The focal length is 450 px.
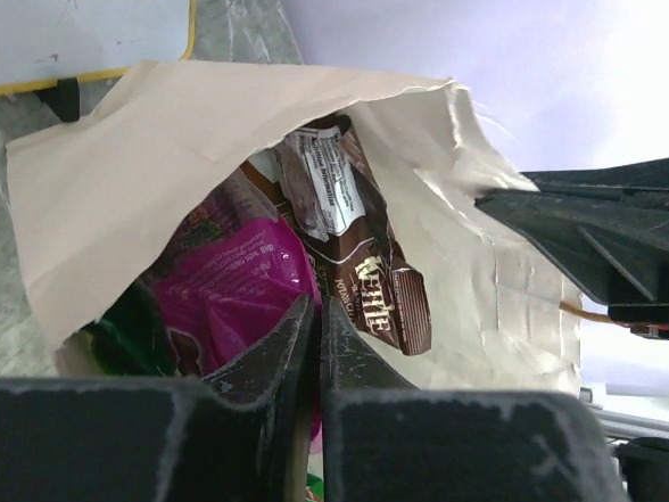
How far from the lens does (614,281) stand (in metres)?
0.187

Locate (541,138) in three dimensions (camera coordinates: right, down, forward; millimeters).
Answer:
(257, -140, 549)

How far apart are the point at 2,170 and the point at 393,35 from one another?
0.446 metres

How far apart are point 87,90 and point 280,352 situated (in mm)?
353

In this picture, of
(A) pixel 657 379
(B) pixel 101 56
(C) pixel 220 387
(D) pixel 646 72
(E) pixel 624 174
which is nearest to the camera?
(C) pixel 220 387

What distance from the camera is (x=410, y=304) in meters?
0.269

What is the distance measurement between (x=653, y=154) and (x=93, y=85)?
22.86 inches

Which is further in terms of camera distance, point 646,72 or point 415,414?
point 646,72

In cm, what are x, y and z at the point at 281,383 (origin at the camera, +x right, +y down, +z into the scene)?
(-0.9, 2.3, 7.6)

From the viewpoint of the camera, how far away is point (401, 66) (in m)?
0.574

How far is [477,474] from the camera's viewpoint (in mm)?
30

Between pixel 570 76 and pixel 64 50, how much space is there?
1.621ft

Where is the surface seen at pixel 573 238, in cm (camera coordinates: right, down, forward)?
(9.5, -0.5, 17.5)

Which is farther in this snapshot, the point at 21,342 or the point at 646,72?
the point at 646,72

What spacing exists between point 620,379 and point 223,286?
0.830 m

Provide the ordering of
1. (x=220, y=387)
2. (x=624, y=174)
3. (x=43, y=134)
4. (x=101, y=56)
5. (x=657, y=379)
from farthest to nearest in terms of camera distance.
(x=657, y=379), (x=101, y=56), (x=43, y=134), (x=624, y=174), (x=220, y=387)

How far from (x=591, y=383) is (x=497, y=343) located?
2.157 ft

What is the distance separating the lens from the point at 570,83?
0.498 metres

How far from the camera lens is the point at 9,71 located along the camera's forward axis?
0.924 ft

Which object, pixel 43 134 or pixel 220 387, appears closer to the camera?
pixel 220 387

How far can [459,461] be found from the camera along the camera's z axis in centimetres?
3.1

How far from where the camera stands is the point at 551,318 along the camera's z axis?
23.7cm

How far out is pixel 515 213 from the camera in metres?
0.170
